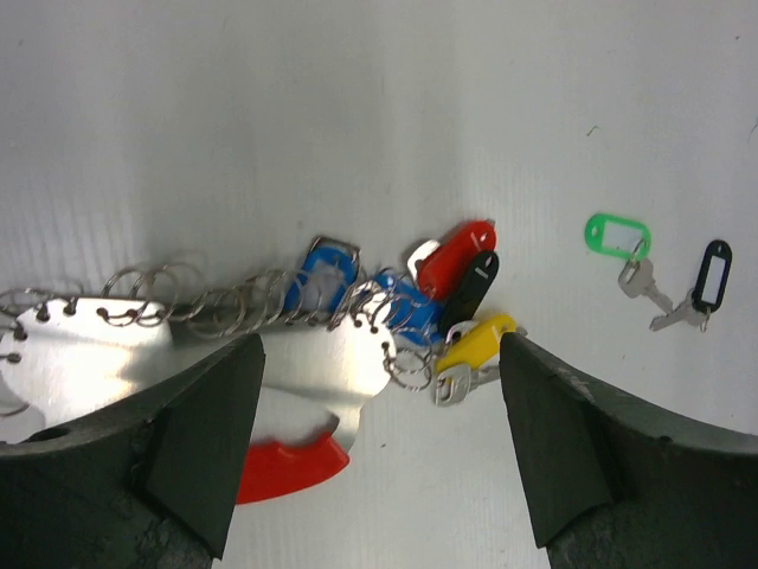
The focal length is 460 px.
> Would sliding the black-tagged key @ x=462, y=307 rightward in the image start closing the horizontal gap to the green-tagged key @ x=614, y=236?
Yes.
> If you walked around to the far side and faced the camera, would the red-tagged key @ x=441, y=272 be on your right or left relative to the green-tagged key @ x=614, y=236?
Right.
